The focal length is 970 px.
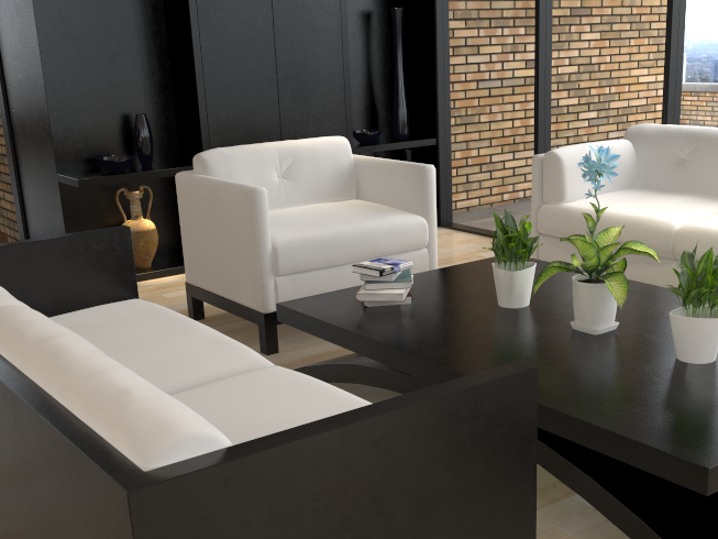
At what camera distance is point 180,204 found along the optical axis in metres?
4.81

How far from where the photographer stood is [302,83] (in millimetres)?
6257

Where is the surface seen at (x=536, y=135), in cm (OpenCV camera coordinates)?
(111, -83, 613)

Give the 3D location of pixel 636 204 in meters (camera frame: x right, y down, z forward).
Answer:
(1.33, -0.31, 4.65)

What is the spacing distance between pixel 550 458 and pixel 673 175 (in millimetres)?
2674

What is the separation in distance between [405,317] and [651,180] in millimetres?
2071

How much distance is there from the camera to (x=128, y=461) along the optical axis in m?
1.47

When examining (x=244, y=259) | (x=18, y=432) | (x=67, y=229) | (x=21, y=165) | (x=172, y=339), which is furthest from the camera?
(x=21, y=165)

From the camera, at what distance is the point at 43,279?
3.26 metres

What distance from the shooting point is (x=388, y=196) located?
4964 mm

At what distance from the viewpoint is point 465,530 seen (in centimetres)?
177

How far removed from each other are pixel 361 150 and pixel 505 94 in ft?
3.34

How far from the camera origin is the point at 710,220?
13.9 ft

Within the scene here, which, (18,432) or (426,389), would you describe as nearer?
(426,389)

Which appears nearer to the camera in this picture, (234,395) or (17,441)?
(17,441)

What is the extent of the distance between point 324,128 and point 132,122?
121cm

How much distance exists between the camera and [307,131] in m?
6.33

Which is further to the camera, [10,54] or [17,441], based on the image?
[10,54]

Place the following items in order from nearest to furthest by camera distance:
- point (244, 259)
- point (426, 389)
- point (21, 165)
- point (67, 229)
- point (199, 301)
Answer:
point (426, 389) < point (244, 259) < point (199, 301) < point (67, 229) < point (21, 165)

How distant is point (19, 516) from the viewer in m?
1.97

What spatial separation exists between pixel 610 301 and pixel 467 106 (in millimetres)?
3666

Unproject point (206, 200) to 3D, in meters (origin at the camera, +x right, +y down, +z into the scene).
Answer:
(-0.71, -0.31, 4.57)

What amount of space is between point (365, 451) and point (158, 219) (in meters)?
4.84
